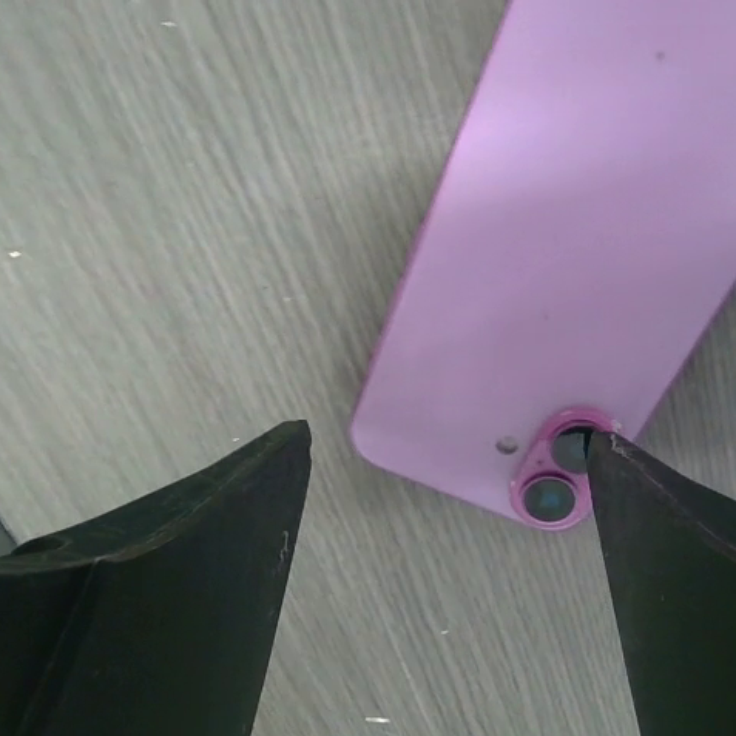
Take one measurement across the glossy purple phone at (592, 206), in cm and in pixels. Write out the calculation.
Real span ≈ 7.1 cm
Edges: (463, 125), (728, 291)
Span in pixels = √((728 − 463)² + (291 − 125)²) = 313 px
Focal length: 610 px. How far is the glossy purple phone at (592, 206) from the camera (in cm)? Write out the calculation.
Distance from the camera = focal length × real span / span in pixels = 610 × 7.1 / 313 = 13.8 cm
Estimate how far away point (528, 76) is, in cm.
12.3
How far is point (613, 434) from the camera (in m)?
0.137
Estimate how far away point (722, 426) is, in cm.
15.7
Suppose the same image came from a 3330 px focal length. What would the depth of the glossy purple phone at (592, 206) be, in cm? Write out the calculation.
Distance from the camera = focal length × real span / span in pixels = 3330 × 7.1 / 313 = 75.5 cm
